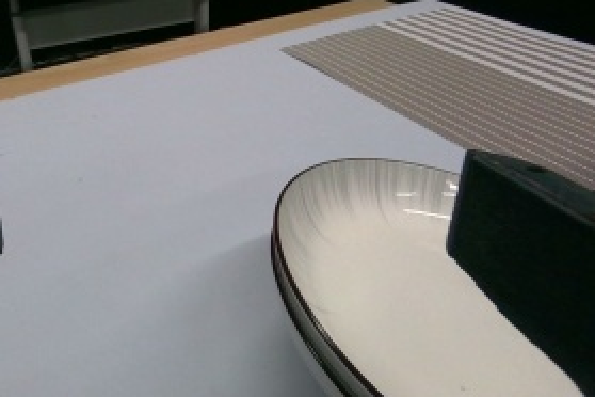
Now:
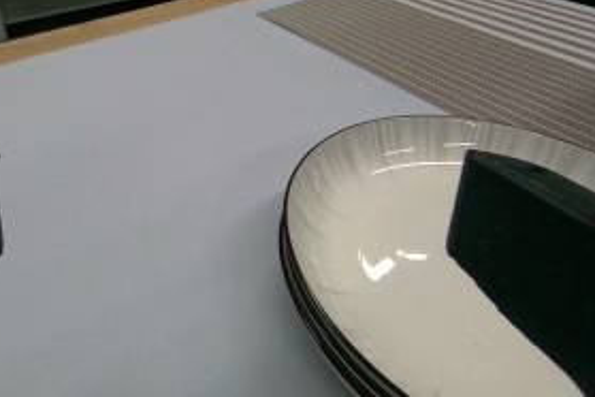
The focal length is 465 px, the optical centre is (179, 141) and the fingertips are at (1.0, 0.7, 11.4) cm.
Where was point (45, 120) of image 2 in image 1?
[74, 146]
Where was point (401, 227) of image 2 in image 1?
[392, 264]
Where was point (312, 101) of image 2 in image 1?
[331, 135]
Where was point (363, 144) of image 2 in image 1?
[360, 179]
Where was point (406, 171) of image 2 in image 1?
[400, 215]
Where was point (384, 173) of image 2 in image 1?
[378, 213]
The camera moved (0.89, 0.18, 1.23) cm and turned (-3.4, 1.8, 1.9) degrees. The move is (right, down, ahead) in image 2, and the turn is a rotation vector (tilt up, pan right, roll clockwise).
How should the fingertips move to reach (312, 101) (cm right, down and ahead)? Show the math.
Same point in image 1: (331, 135)
Lens distortion: small
With the camera's turn undone = (331, 135) rotated by (3.4, -1.8, -1.9) degrees = (315, 103)
Parallax in x = 315 - 312 = 3 px, too small to triangulate
Depth: about 36.0 cm
Right of the camera = (x - centre x) * depth / focal length = (312 - 179) * 36.0 / 465 = 10.3 cm
Down from the camera = (y - centre y) * depth / focal length = (101 - 141) * 36.0 / 465 = -3.1 cm
Offset = (right, down, depth) - fingertips = (10.3, -3.1, 36.0) - (1.0, 0.7, 11.4) = (9.3, -3.8, 24.6) cm
Would the fingertips close on that exact spot? no
